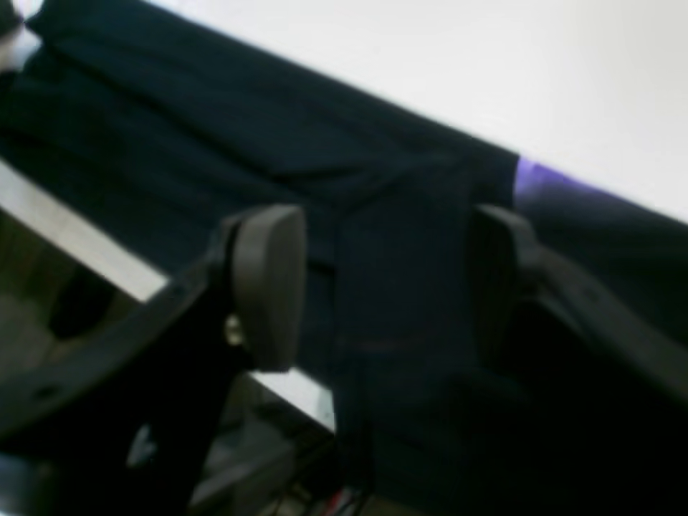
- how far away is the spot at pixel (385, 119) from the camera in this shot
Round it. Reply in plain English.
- 11 in from the camera.
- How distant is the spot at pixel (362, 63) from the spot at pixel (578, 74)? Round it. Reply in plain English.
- My estimate is 6 in.
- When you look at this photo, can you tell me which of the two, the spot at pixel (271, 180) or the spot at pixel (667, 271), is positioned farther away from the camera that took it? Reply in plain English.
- The spot at pixel (271, 180) is the more distant one.
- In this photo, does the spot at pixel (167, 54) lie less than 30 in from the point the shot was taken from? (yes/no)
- Yes.
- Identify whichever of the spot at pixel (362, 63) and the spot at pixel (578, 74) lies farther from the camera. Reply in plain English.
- Looks like the spot at pixel (362, 63).
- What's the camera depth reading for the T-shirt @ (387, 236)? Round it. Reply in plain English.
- The T-shirt @ (387, 236) sits about 11 in away.
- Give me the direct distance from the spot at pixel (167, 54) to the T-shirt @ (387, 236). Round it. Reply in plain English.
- ~11 in
